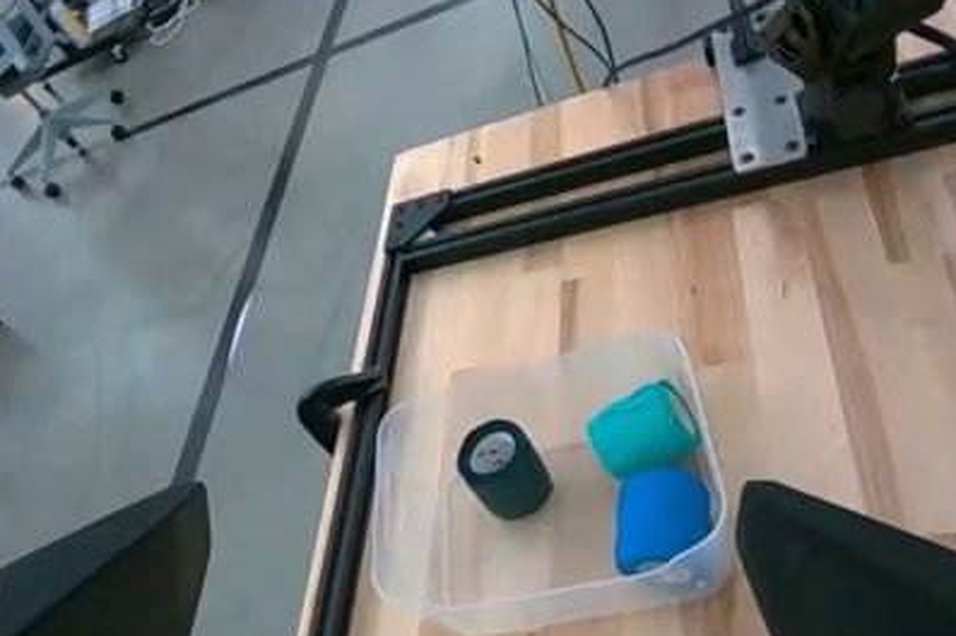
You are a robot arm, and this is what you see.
A person facing toward the camera: which side of the blue roll near <665, 497> is the dark green roll near <504, 473> on for them, left or right?
A) left B) right
Answer:
B
To tow the dark green roll near <504, 473> over to the blue roll near <665, 497>, which way should the robot drag it, left or right?
A) left B) right
Answer:
B
